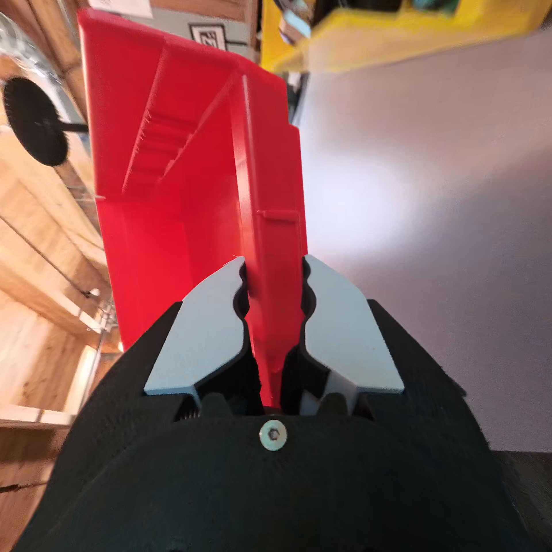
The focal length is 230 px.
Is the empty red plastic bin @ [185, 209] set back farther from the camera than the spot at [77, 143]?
no
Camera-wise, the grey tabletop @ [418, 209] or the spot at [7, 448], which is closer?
grey tabletop @ [418, 209]
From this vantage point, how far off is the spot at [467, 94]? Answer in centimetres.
14.6
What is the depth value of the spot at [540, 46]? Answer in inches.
4.4
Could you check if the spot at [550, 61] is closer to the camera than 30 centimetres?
yes
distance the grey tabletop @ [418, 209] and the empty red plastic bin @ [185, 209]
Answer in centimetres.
26.3
